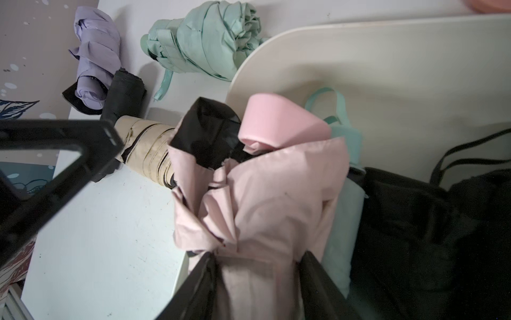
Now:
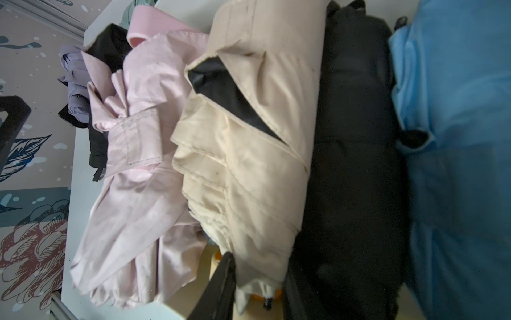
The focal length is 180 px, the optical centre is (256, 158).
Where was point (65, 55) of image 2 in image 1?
[82, 20]
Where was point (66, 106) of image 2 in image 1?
[74, 86]
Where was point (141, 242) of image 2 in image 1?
out of view
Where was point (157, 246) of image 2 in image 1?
out of view
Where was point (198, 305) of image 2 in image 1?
on the gripper
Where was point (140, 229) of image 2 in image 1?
out of view
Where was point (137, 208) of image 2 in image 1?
out of view
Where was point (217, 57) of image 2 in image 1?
moved
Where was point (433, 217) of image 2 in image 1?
out of view
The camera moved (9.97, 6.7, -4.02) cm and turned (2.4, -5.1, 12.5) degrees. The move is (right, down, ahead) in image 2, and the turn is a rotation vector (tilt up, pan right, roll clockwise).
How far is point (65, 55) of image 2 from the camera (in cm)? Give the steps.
Match in image 1: (82, 20)
Lens distortion: small, but non-square pixels can throw off triangulation
Depth by eye ≈ 39.3 cm
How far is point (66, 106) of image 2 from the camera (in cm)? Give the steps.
Match in image 1: (74, 86)
Lens distortion: small, but non-square pixels can throw off triangulation
Depth by eye ≈ 37.2 cm
